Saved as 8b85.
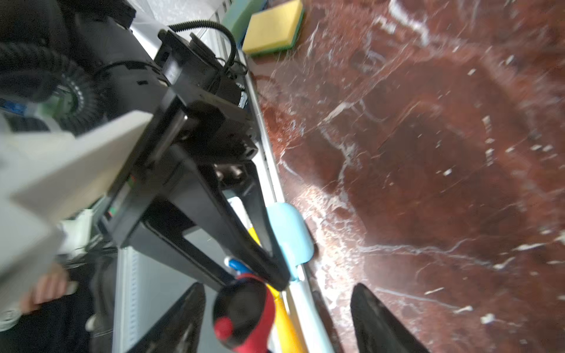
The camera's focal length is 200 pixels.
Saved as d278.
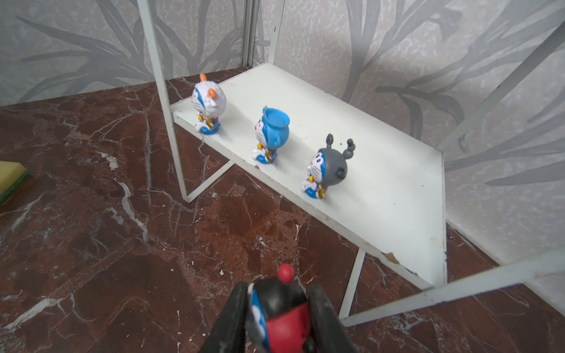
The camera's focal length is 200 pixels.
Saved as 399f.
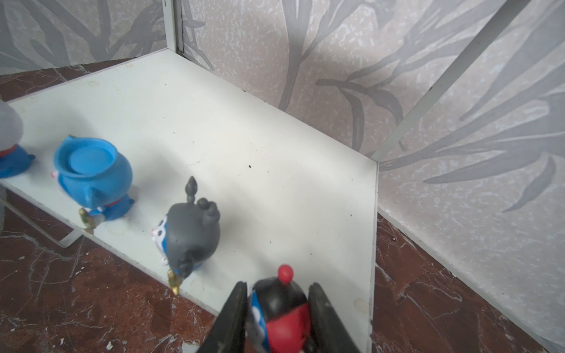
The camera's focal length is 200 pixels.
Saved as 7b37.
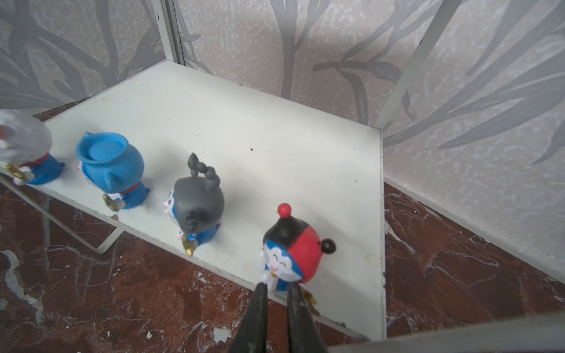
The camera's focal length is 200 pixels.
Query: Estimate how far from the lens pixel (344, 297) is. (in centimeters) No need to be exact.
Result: 12
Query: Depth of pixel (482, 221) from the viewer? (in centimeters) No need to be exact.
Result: 39
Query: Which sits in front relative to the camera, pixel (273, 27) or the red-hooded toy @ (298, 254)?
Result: red-hooded toy @ (298, 254)
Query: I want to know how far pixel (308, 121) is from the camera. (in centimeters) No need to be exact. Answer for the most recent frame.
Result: 22
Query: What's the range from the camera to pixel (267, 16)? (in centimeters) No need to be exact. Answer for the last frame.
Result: 42
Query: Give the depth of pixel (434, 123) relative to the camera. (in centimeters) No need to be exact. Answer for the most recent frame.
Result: 35
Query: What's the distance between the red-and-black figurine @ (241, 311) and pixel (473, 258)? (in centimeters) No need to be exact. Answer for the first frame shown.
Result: 21
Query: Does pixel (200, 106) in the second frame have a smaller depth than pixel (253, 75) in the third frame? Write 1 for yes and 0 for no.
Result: 1
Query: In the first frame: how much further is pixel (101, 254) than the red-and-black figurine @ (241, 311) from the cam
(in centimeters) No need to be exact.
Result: 64
